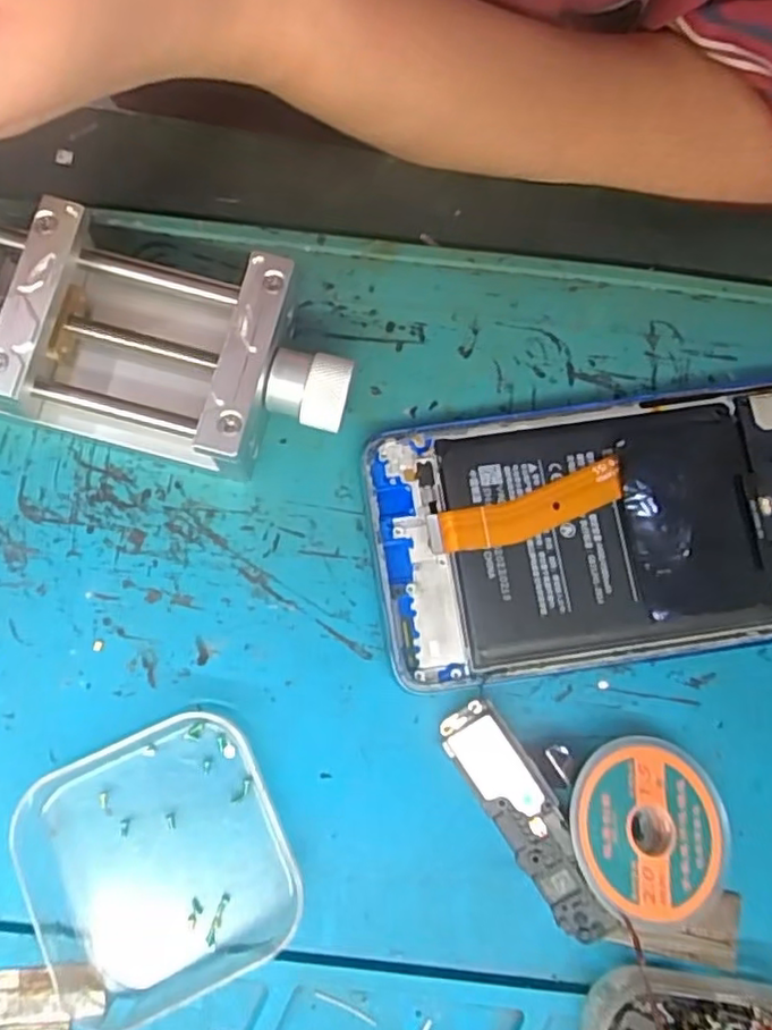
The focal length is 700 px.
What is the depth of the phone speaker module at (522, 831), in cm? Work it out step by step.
Edge pixels: (458, 710), (608, 938)
Physical size ≈ 7.3 cm
Size in the image = √((608 − 458)² + (938 − 710)²) = 273 px
Distance = focal length × physical size ÷ size in the image = 700 × 7.3 ÷ 273 = 18.7 cm
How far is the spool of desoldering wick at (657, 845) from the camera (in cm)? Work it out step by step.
Edge pixels: (647, 738), (647, 927)
Physical size ≈ 4.9 cm
Size in the image = 927 − 738 = 189 px
Distance = focal length × physical size ÷ size in the image = 700 × 4.9 ÷ 189 = 18.1 cm
